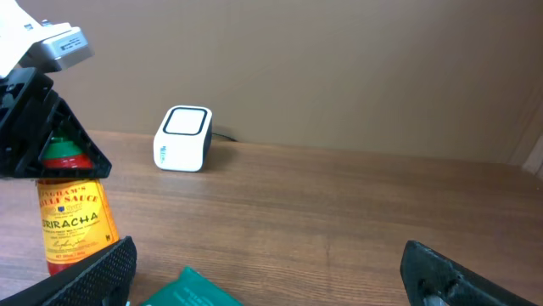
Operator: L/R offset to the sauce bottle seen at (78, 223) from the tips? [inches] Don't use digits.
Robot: Left: six inches.
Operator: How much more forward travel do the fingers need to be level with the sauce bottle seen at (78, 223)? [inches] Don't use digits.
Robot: Four inches.
